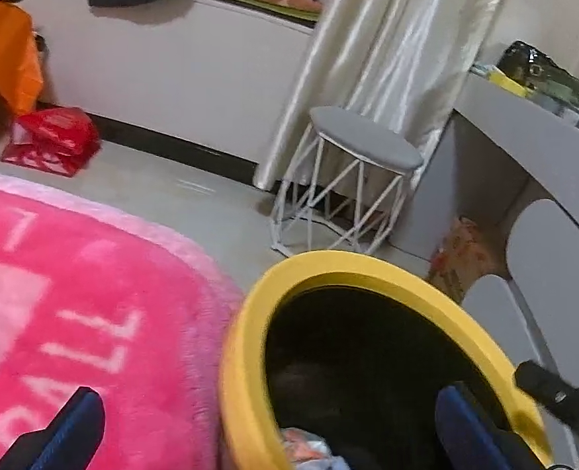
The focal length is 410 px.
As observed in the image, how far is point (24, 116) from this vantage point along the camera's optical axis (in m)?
1.183

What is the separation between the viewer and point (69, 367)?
0.650 feet

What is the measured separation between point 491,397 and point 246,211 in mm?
1179

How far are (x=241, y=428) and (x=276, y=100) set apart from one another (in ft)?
4.382

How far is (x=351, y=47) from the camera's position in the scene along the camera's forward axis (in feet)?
3.762

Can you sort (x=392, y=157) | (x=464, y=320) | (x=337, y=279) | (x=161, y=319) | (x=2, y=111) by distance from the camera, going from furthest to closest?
(x=2, y=111), (x=392, y=157), (x=464, y=320), (x=337, y=279), (x=161, y=319)

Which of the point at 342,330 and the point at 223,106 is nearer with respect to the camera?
the point at 342,330

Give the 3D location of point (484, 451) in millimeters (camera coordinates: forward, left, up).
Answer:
(78, -47, -49)

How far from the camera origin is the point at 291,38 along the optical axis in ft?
4.125

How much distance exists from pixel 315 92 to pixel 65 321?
108.0 centimetres

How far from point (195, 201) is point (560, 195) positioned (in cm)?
109.8

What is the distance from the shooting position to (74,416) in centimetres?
8.4

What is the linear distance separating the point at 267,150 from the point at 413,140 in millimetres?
496

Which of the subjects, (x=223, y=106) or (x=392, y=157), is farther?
(x=223, y=106)

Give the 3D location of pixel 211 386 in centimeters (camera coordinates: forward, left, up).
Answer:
(24.2, 4.9, -9.5)

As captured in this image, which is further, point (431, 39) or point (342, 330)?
point (431, 39)

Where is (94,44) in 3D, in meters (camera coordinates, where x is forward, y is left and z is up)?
(1.283, 0.707, 0.736)

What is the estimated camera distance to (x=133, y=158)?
4.754 ft

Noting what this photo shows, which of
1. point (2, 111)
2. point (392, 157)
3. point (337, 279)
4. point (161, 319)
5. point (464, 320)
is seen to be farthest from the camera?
point (2, 111)

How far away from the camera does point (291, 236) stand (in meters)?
1.341

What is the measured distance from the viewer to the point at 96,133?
4.525 feet

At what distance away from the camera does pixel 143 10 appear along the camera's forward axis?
1.223m

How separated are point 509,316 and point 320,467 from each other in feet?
1.610
